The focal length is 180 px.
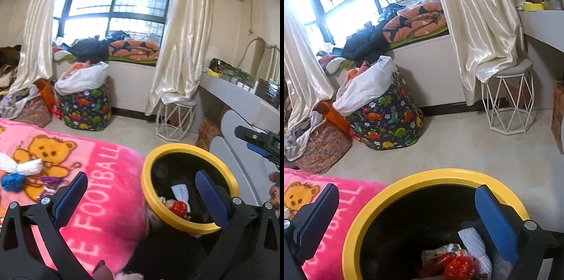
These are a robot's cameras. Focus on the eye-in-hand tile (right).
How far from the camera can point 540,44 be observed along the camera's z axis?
0.911 m

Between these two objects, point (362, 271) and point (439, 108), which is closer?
point (362, 271)

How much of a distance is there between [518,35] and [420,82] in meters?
0.838

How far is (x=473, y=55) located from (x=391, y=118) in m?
0.685

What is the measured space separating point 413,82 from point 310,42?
1156 mm

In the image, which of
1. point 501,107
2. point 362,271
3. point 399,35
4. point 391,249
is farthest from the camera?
point 501,107

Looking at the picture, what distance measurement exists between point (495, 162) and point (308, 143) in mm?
1341

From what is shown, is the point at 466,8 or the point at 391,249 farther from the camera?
the point at 466,8

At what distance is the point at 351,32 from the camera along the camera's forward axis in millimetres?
1948

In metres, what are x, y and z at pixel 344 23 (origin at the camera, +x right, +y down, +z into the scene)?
(-1.036, -1.558, 1.917)

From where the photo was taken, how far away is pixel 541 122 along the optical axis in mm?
1098

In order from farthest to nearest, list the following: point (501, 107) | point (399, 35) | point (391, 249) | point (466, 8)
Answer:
point (501, 107) > point (399, 35) > point (466, 8) > point (391, 249)

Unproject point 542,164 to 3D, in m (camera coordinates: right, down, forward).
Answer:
(0.650, 0.136, 0.841)

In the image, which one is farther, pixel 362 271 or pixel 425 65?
pixel 425 65

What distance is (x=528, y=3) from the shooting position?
27.94 inches

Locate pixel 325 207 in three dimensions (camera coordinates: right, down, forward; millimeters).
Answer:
(-56, 40, 90)

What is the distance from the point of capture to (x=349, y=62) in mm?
1482

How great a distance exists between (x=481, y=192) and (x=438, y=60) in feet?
4.298

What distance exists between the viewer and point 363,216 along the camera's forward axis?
0.918 feet

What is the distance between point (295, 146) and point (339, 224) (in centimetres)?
120.5

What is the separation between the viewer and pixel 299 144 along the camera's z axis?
1.186 m

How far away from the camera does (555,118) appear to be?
895 mm

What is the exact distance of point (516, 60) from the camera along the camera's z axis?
849mm
